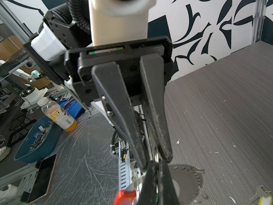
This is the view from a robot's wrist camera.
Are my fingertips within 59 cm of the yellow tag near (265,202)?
Yes
